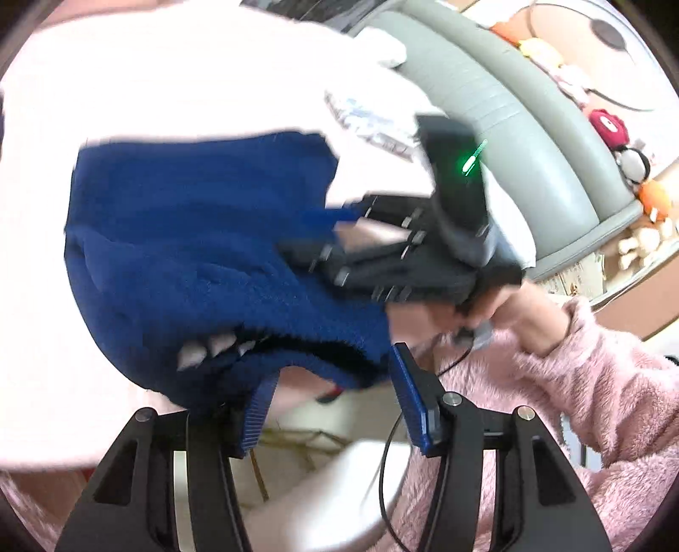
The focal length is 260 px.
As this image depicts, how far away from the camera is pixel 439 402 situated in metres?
0.080

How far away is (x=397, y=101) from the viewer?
2.100 feet

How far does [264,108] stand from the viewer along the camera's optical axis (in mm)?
321

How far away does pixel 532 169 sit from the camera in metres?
0.649

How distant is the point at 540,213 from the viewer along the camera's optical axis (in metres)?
0.685

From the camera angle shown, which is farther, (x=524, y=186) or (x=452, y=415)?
(x=524, y=186)

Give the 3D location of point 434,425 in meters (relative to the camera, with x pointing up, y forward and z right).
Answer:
(-0.046, 0.071, 0.032)

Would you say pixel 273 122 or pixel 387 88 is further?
pixel 387 88

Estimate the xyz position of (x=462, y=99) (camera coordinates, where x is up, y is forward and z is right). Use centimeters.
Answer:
(71.8, 74.8, 50.2)

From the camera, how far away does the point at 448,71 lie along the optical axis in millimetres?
739

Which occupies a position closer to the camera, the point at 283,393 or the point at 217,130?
the point at 283,393

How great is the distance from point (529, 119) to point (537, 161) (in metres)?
0.168

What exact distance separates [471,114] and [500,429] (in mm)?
1076

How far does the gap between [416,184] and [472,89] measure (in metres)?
0.712

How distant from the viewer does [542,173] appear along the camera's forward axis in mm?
631

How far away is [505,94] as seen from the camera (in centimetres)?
62.6

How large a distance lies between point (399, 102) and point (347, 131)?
40.3 cm
